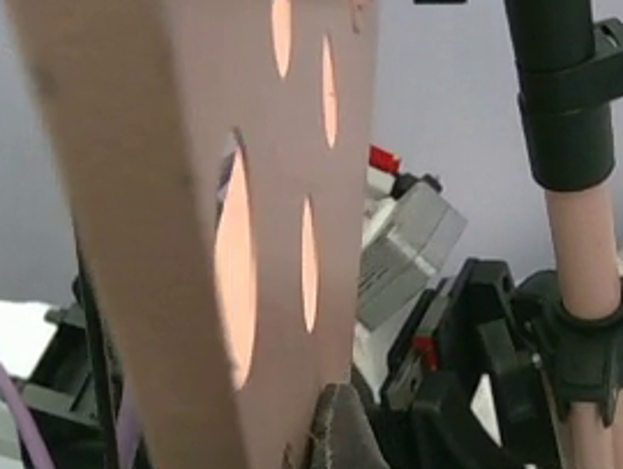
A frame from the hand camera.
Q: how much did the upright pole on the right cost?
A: i can't tell its price from a photo.
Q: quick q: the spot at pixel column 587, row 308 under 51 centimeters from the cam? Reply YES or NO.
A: YES
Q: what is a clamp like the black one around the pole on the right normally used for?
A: gripping or holding things in place
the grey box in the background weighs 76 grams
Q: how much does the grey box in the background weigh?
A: it weighs 76 grams.
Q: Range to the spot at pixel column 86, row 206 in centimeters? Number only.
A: 5.4
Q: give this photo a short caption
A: slotted panel in a cluttered workspace
